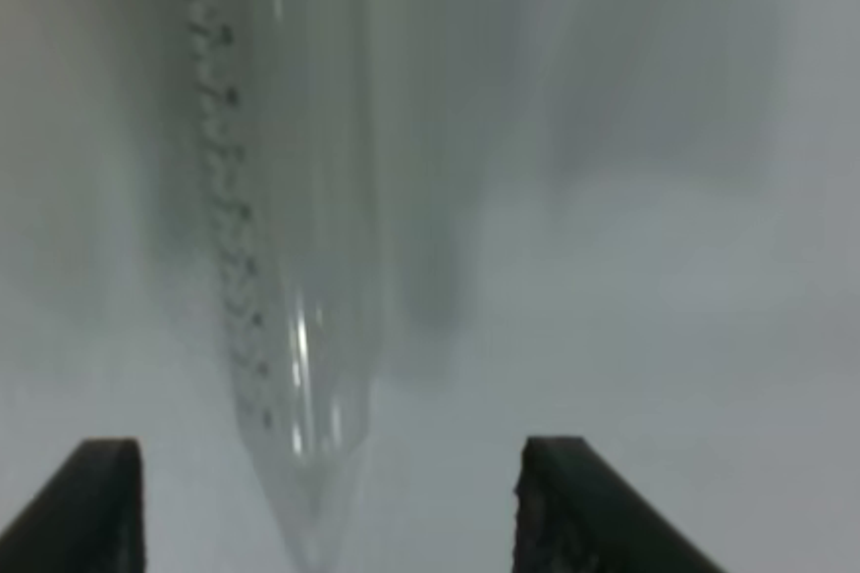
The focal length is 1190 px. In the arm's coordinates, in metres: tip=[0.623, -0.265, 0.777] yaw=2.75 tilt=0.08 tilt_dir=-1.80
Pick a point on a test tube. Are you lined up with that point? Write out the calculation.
Test tube: at (285, 179)
Going straight down, the gripper lands at: (302, 365)
Gap right in the image ~ -0.002 m
Gap up in the image ~ 0.025 m
Image right, in the arm's axes = (cos(yaw), sin(yaw)) = (cos(2.75), sin(2.75)) = (-0.924, 0.382)
Image up, in the arm's axes = (-sin(yaw), cos(yaw)) = (-0.382, -0.924)
Move = gap right * image right + gap up * image up = -0.002 * (-0.924, 0.382) + 0.025 * (-0.382, -0.924) = (-0.008, -0.024) m
New position = tip + move = (0.623, -0.265) + (-0.008, -0.024) = (0.615, -0.289) m
Length of the move = sqrt((-0.008)**2 + (-0.024)**2) = 0.025 m
Lined up (within 0.02 m)? 0.025 >= 0.02, so no
